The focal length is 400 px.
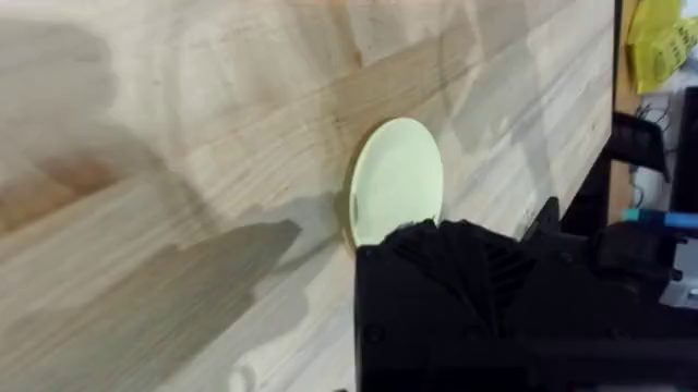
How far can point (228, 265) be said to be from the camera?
20.2 centimetres

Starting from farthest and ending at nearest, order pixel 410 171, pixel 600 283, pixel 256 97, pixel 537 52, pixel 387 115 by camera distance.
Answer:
pixel 537 52 > pixel 410 171 > pixel 387 115 > pixel 256 97 > pixel 600 283

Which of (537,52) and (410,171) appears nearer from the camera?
(410,171)

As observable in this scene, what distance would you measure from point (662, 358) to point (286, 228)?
0.563 ft

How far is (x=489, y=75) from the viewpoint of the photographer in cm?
39.9

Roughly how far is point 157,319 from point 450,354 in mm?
134

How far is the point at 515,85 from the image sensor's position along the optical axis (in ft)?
1.470

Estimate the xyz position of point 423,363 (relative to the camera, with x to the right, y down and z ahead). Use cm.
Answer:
(2.2, 4.7, 11.3)

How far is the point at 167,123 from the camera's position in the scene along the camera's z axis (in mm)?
173

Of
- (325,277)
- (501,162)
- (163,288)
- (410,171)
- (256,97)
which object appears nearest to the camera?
(163,288)

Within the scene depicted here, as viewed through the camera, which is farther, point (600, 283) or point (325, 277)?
point (325, 277)

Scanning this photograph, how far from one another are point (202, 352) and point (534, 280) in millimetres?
156

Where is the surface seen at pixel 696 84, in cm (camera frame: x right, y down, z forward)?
(161.3, -53.3, 182.8)

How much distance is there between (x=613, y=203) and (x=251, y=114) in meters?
2.152

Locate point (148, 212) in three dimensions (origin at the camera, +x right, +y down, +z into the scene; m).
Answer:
(-0.085, 0.006, 0.171)

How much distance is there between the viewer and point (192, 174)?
0.184m

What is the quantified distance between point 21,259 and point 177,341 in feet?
0.241

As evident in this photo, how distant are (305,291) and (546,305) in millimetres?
144

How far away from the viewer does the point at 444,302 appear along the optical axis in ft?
0.447

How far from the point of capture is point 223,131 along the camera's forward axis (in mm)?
193

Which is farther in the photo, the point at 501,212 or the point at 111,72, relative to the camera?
the point at 501,212

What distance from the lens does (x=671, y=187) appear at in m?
1.977

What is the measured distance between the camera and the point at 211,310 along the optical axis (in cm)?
19.7
